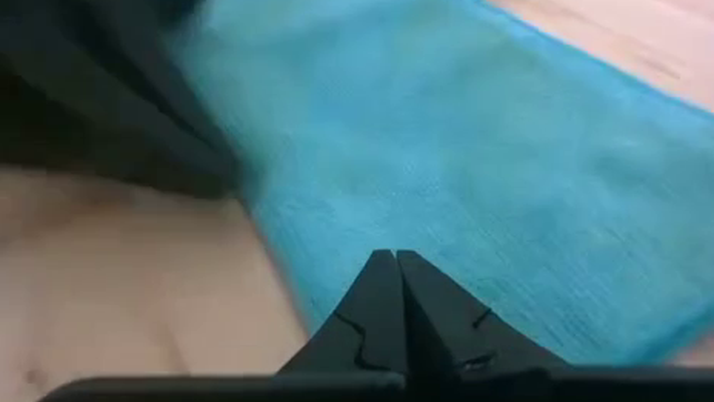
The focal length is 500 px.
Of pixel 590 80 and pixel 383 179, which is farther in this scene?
pixel 590 80

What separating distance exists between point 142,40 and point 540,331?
133mm

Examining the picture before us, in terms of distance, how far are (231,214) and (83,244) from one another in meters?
0.047

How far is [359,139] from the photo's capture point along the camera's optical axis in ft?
0.584

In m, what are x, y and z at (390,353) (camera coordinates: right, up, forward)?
(0.004, -0.019, 0.064)

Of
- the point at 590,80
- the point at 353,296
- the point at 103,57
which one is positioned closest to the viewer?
the point at 353,296

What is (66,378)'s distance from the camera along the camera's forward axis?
123 millimetres

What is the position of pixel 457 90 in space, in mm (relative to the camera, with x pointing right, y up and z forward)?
(39, 44, 195)

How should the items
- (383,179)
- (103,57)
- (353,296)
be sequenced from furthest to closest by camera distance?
(383,179) > (103,57) > (353,296)

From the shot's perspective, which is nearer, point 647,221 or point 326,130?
point 647,221

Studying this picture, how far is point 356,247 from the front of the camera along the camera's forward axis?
144 millimetres

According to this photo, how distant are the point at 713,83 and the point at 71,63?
22.7 cm

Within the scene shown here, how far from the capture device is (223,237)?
15.3cm

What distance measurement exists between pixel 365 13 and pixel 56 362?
0.199 meters

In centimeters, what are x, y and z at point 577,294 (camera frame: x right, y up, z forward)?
(5.6, -2.4, 12.9)

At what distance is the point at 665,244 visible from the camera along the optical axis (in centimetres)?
13.8

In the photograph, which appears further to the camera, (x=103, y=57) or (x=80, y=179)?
(x=80, y=179)

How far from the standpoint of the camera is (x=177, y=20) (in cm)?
20.9

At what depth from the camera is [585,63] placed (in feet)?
0.671

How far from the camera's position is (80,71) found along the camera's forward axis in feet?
0.410

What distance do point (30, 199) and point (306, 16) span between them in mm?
150

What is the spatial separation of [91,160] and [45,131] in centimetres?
1.4

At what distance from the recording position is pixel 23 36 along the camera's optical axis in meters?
0.117
